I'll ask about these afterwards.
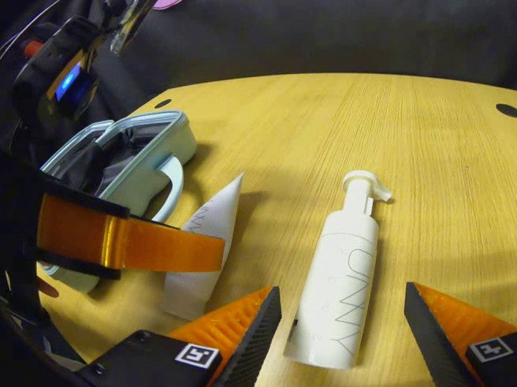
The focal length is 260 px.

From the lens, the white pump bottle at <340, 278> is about 145 millimeters away.
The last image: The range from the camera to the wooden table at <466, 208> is 188 millimeters.
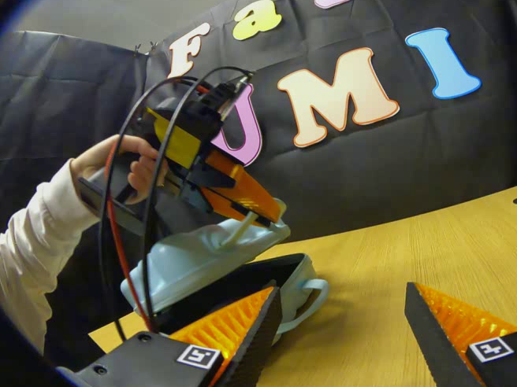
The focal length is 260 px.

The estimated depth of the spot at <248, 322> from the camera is 112 millimeters.
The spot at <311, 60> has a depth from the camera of 844 millimeters.
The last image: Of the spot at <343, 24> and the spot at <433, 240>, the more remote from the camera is the spot at <343, 24>.
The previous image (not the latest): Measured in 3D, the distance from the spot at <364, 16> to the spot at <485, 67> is 347 millimeters.
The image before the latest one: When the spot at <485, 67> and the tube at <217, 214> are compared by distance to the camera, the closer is the tube at <217, 214>.
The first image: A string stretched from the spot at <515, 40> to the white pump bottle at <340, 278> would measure 736 millimeters.
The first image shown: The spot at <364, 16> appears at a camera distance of 424 millimeters.
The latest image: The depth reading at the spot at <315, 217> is 904 millimeters.
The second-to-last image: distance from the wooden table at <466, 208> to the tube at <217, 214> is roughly 249 millimeters
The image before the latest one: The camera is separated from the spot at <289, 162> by 332 millimeters.
